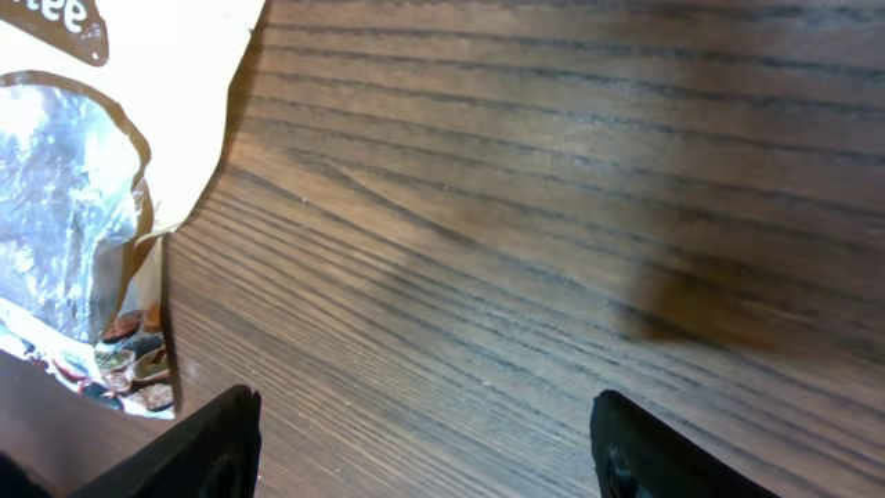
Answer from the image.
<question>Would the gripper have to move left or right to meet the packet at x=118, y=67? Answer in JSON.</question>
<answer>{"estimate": "left"}</answer>
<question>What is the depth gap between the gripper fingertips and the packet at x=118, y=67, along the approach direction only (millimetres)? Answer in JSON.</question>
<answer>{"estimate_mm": 73}</answer>
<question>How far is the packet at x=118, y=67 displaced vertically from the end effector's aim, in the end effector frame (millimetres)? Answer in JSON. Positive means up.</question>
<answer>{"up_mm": 65}</answer>
